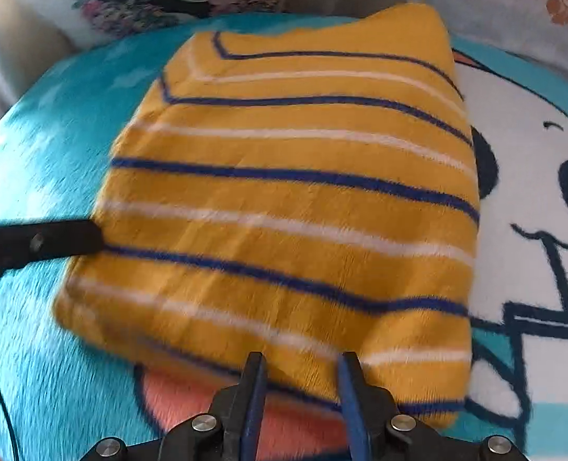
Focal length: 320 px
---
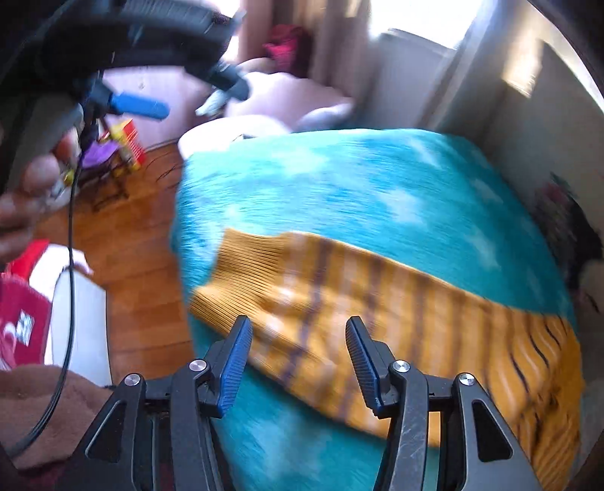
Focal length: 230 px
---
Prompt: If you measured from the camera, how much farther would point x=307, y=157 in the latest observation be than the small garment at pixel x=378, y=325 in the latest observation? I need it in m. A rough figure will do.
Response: ~0.06 m.

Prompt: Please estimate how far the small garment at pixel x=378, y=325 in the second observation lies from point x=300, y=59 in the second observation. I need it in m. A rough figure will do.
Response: ~1.10 m.

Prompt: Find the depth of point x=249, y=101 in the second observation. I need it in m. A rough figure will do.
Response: ~0.77 m.

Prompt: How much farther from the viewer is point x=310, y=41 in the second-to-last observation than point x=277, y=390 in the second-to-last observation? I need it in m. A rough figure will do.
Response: ~0.06 m.

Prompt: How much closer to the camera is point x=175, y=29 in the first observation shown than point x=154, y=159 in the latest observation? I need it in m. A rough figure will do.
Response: 0.94 m.

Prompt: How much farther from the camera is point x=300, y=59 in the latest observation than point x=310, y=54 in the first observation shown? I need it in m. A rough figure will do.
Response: 0.57 m.

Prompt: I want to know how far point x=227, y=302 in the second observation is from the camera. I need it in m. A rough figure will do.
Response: ~0.12 m.

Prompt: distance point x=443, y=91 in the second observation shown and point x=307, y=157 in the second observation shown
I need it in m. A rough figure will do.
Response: ~0.40 m.

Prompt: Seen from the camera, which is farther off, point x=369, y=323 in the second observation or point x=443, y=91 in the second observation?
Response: Point x=443, y=91 in the second observation.

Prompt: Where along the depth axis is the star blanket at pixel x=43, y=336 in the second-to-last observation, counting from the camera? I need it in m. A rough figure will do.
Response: ~0.16 m.

